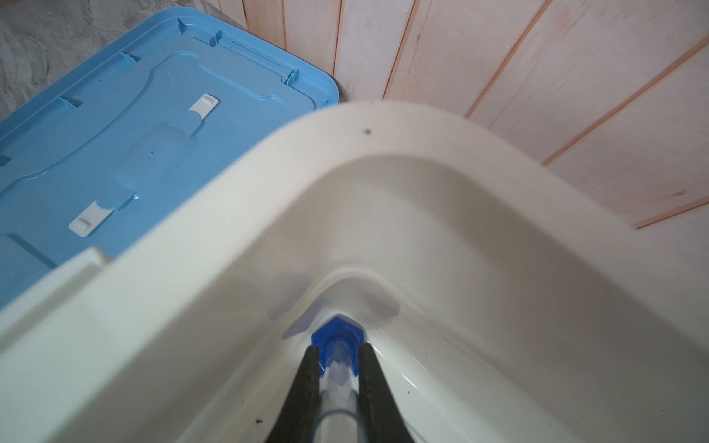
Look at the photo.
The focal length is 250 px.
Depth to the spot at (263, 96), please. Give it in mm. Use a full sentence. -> In camera coordinates, the spot at (263, 96) has a depth of 266 mm.
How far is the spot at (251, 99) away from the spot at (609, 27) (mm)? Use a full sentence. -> The distance from the spot at (251, 99) to the spot at (609, 27) is 273 mm.
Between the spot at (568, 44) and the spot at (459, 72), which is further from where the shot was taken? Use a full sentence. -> Of the spot at (459, 72) and the spot at (568, 44), the one with the larger depth is the spot at (459, 72).
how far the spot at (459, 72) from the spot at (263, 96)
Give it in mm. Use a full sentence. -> A straight line from the spot at (459, 72) to the spot at (263, 96) would be 191 mm long.
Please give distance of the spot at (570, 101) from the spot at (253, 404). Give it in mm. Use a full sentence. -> The vector from the spot at (570, 101) to the spot at (253, 404) has a length of 284 mm.
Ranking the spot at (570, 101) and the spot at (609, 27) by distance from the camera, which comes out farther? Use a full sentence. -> Checking the spot at (570, 101) against the spot at (609, 27), the farther from the camera turns out to be the spot at (570, 101).
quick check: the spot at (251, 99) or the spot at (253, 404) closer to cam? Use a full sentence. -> Looking at the spot at (251, 99) and the spot at (253, 404), the camera sits closer to the spot at (253, 404).
